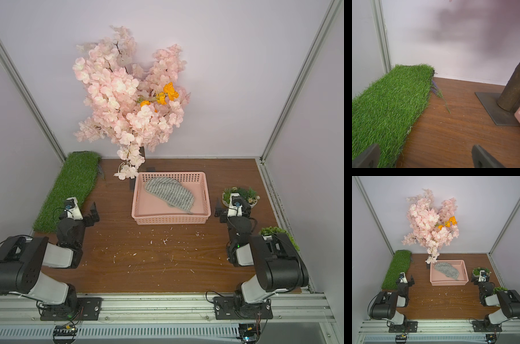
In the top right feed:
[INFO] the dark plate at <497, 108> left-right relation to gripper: Right.
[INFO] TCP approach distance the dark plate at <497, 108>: 17.9 cm.
